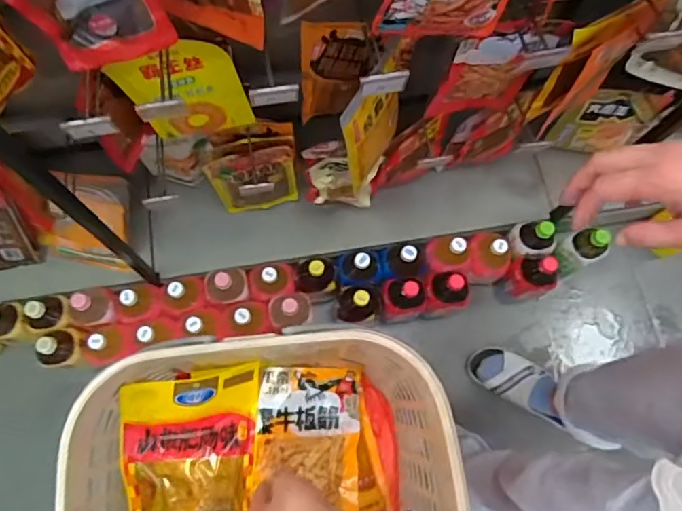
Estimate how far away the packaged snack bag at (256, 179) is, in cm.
109.5
